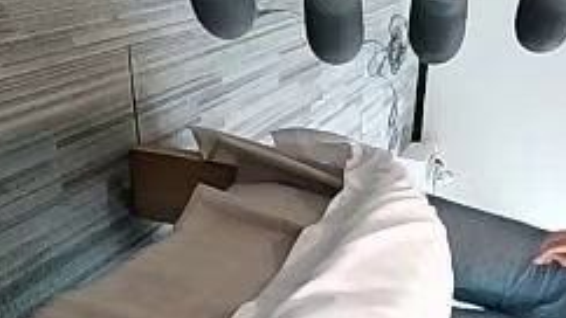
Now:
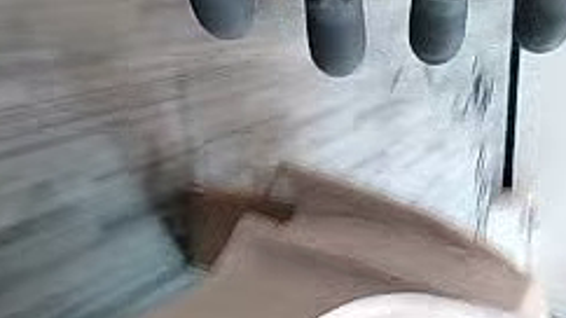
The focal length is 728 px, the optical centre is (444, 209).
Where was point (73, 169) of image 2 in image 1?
[41, 135]
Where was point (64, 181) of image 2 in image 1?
[35, 145]
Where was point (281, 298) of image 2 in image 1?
[238, 251]
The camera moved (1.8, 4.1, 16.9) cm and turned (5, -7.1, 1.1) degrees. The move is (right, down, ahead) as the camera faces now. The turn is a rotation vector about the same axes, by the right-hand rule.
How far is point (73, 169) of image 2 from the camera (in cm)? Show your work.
Match in image 1: (41, 135)
Lens distortion: small
Corrected for the turn = (41, 135) rotated by (-5, 7.1, -1.1) degrees = (153, 208)
Disparity in x = 153 - 73 = 80 px
Pixels from centre = 153 - 444 = -291 px
Depth = (focal length * move right - pixels from centre * move ahead) / disparity = (728 * 1.8 - (-291) * 16.9) / 80 = (1310.4 - (-4917.9)) / 80 = 6228.3 / 80 = 77.9 cm
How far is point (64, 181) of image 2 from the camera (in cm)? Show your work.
Match in image 1: (35, 145)
Lens distortion: small
Corrected for the turn = (35, 145) rotated by (-5, 7.1, -1.1) degrees = (147, 217)
Disparity in x = 147 - 64 = 83 px
Pixels from centre = 147 - 444 = -297 px
Depth = (focal length * move right - pixels from centre * move ahead) / disparity = (728 * 1.8 - (-297) * 16.9) / 83 = (1310.4 - (-5019.3)) / 83 = 6329.7 / 83 = 76.3 cm
